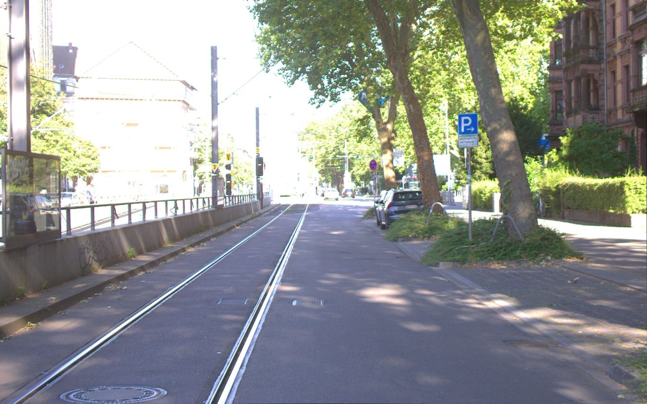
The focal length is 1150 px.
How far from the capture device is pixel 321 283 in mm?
18325

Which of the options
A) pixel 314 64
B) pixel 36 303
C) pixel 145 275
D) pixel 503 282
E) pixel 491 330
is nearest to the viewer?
pixel 491 330

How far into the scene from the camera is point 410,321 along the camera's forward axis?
43.5 ft

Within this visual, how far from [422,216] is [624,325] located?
73.8 feet

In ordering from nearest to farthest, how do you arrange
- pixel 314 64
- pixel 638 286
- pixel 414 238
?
pixel 638 286
pixel 414 238
pixel 314 64

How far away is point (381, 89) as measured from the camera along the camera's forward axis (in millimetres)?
56919

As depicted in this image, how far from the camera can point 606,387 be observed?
29.5 feet

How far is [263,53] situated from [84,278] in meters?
46.8

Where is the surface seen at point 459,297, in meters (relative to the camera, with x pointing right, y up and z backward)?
(1.94, -1.39, -16.22)

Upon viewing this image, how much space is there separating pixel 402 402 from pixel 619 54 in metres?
56.1

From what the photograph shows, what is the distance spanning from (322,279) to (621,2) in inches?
1840

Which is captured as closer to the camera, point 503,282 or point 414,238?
point 503,282

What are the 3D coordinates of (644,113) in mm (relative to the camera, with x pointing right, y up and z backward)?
(14630, 3806, -52249)

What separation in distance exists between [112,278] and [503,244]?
8204mm

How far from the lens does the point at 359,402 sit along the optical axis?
8.25 metres

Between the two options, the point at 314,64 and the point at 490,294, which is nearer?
the point at 490,294

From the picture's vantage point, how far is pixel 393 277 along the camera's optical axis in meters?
19.7

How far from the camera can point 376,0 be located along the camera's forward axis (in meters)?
37.5

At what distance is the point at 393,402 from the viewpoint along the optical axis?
8.24m

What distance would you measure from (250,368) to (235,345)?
1.39 metres

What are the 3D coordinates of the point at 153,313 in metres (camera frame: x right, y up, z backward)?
(-2.08, -1.42, -14.27)

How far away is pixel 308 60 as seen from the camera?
5761cm

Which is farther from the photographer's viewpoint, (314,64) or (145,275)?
(314,64)
